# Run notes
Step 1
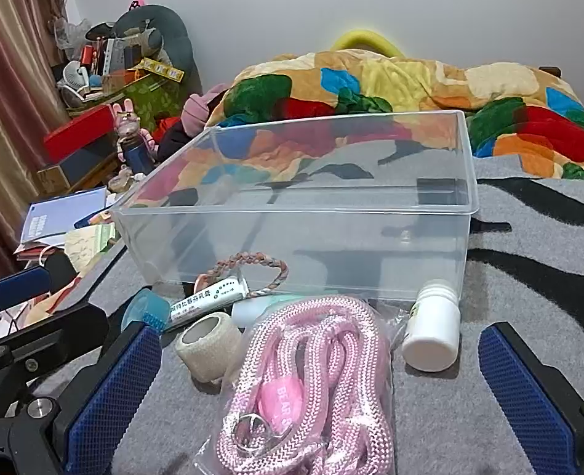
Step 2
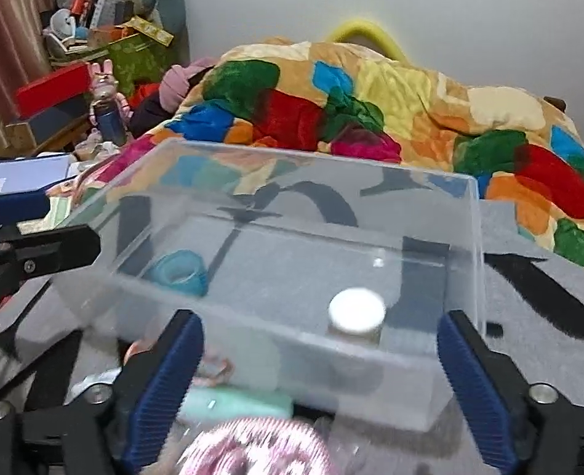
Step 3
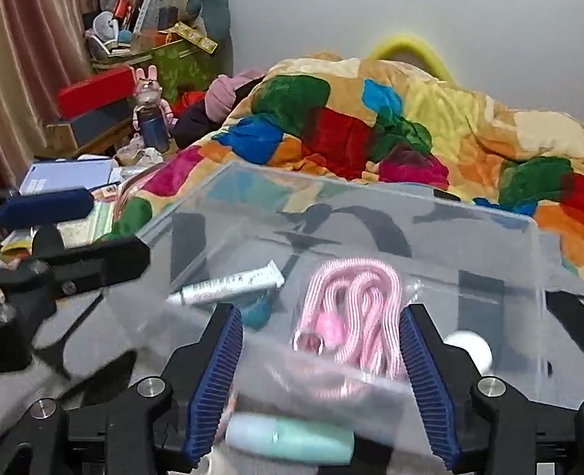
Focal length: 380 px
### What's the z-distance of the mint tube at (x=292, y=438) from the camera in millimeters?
about 189 mm

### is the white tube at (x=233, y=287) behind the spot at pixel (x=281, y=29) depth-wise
no

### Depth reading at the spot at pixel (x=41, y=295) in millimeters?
about 103 mm

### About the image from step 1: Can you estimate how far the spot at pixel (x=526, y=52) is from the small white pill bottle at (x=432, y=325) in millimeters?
about 1777 mm

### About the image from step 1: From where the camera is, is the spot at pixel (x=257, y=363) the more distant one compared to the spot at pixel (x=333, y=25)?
no

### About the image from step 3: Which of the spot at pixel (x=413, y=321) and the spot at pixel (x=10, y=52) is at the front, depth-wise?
the spot at pixel (x=413, y=321)

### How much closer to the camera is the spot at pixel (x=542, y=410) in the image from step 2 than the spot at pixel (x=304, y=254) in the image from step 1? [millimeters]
173 mm

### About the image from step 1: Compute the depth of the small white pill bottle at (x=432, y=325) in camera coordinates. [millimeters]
about 179 mm

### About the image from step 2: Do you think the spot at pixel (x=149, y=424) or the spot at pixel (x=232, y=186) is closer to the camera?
the spot at pixel (x=149, y=424)

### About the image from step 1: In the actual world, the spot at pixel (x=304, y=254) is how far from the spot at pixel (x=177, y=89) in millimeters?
about 1790 mm

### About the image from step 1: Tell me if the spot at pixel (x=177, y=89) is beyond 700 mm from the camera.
yes

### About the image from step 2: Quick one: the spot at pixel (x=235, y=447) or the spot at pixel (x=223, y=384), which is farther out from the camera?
the spot at pixel (x=223, y=384)

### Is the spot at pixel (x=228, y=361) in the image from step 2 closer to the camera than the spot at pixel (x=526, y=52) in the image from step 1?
yes

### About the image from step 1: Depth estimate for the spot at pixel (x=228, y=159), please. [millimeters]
about 401 mm

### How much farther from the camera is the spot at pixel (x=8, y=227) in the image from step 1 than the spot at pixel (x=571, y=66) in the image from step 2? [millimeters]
215 mm

